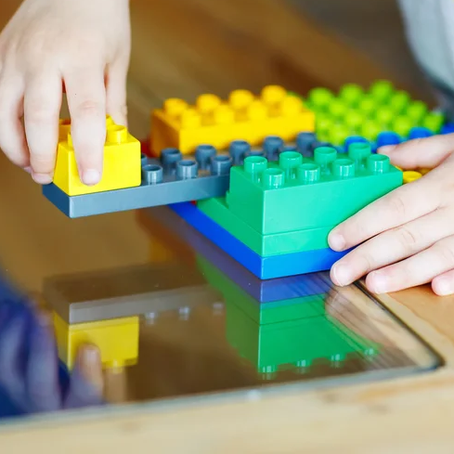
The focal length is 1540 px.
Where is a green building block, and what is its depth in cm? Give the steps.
Location: (309, 188)
Edges: (227, 202), (400, 173)
Size in pixels = sqrt((400 - 227)^2 + (202 - 173)^2) = 175 px
True size ≈ 6.8 cm
Depth = focal length * true size / size in pixels = 1540 * 6.8 / 175 = 59.8 cm
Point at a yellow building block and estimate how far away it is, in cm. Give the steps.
Location: (228, 120)
Edges: (150, 131), (310, 110)
Size in pixels = sqrt((310 - 150)^2 + (131 - 110)^2) = 161 px
True size ≈ 7.0 cm
Depth = focal length * true size / size in pixels = 1540 * 7.0 / 161 = 67.0 cm
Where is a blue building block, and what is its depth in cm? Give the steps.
Location: (175, 177)
Edges: (59, 209), (314, 140)
Size in pixels = sqrt((314 - 59)^2 + (209 - 140)^2) = 264 px
True size ≈ 10.6 cm
Depth = focal length * true size / size in pixels = 1540 * 10.6 / 264 = 61.8 cm
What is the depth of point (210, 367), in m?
0.526
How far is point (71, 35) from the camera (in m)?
0.632
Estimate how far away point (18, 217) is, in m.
0.639
